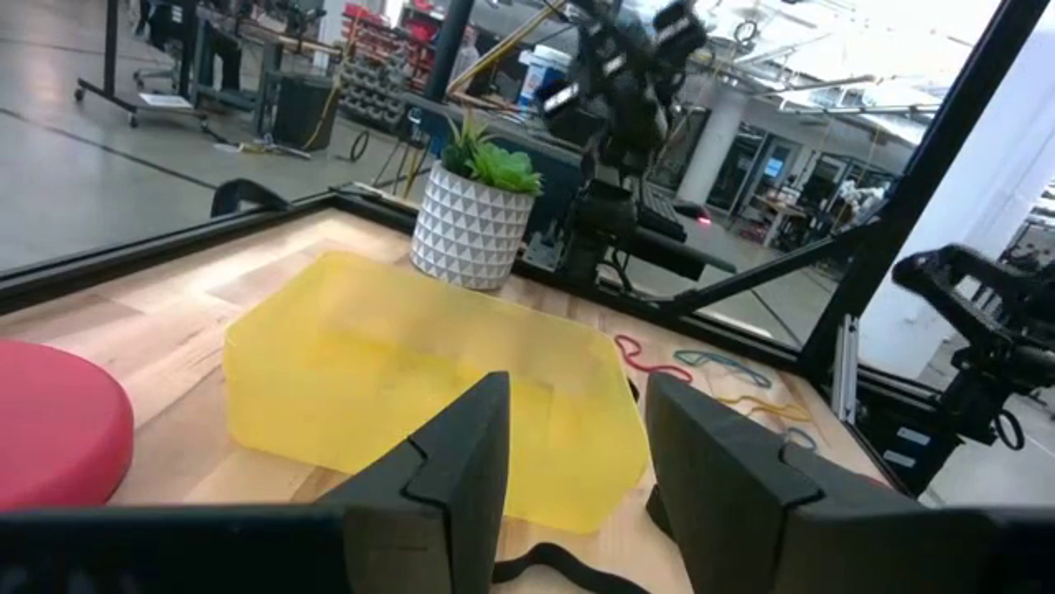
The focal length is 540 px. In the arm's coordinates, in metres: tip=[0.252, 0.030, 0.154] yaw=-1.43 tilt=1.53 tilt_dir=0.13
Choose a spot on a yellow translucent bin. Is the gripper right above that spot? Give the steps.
Yellow translucent bin: pixel (371, 340)
Where the gripper would land: below the image
Gap right in the image ≈ -0.080 m
Gap up in the image ≈ 0.228 m
Image right, in the arm's axes = (cos(yaw), sin(yaw)) = (cos(-1.43), sin(-1.43)) = (0.140, -0.990)
Image up, in the arm's axes = (-sin(yaw), cos(yaw)) = (0.990, 0.140)
Move = gap right × image right + gap up × image up = -0.080 × (0.140, -0.990) + 0.228 × (0.990, 0.140) = (0.215, 0.111) m
Goal = tip + move = (0.252, 0.030) + (0.215, 0.111) = (0.467, 0.141) m
Distance to move = √(0.215² + 0.111²) = 0.242 m
Lined up (within 0.02 m)? 0.242 ≥ 0.02, so no
